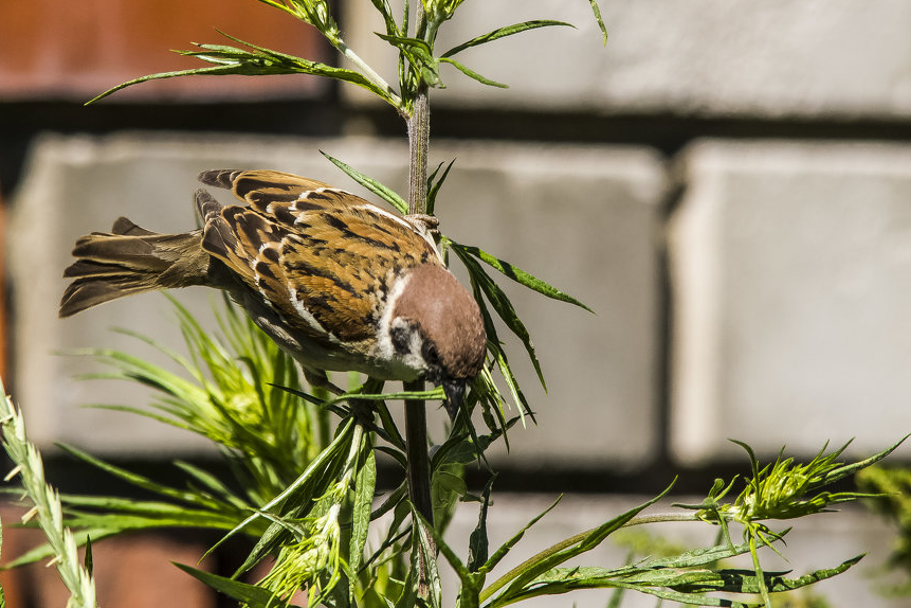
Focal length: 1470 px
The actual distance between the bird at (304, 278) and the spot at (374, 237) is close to 25 mm.
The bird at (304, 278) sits 447 mm from the camera.
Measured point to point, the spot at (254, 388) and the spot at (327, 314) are 42 mm apart.
